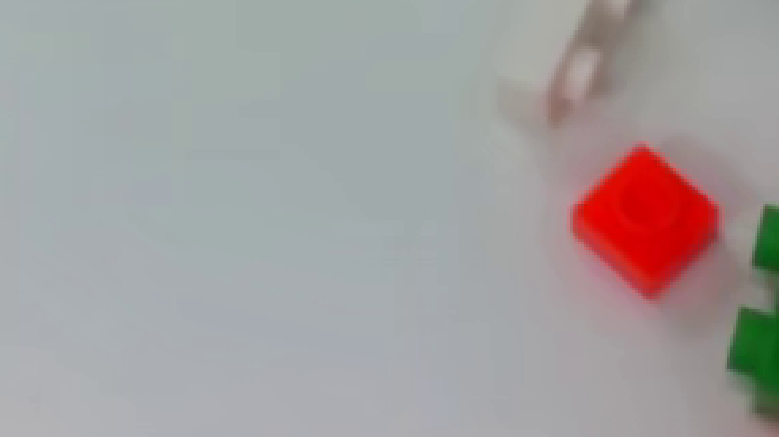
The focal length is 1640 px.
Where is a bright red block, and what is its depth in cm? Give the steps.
Location: (641, 215)
Opposite edges: (605, 179), (687, 261)
Size in pixels = √((687 − 605)² + (261 − 179)²) = 116 px
Physical size ≈ 1.7 cm
Distance from the camera = focal length × physical size ÷ size in pixels = 1640 × 1.7 ÷ 116 = 24.0 cm
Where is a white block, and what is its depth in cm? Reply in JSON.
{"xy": [576, 6], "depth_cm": 25.6}
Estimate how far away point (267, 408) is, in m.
0.26
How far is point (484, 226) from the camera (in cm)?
26.0
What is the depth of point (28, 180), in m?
0.28
